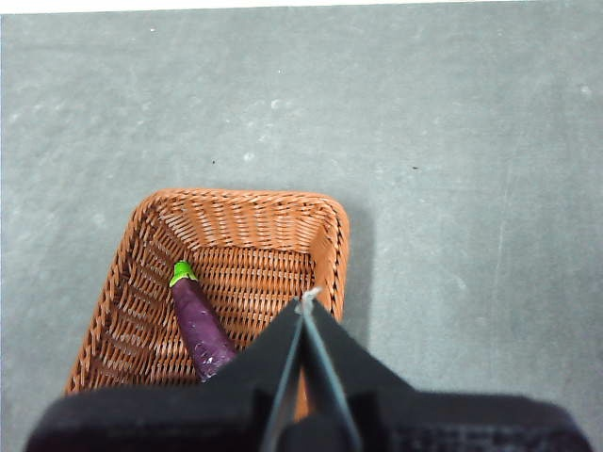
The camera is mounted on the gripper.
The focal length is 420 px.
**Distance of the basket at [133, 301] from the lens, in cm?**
Around 35.4 cm.

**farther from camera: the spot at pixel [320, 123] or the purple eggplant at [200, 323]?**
The spot at pixel [320, 123].

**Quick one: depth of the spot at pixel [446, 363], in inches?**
Around 13.7 in.

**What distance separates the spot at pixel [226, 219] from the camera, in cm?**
Around 39.0 cm.

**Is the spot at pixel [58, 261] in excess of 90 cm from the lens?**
No.

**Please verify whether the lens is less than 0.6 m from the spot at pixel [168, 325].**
Yes.

